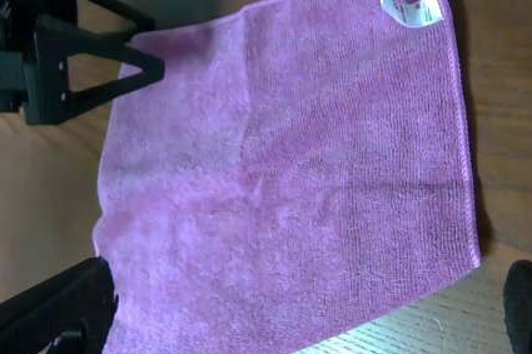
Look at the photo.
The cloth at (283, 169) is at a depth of 0.255 metres.
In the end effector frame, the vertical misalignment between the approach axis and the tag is 0.045 metres up.
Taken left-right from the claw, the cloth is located 0.014 metres to the left.
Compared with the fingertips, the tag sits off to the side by 0.060 metres to the right.
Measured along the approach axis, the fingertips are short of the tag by 0.164 metres.
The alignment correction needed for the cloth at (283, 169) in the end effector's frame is 0.014 metres to the left and 0.050 metres down.
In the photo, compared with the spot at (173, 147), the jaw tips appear lower.
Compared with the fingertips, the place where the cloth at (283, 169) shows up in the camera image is higher.
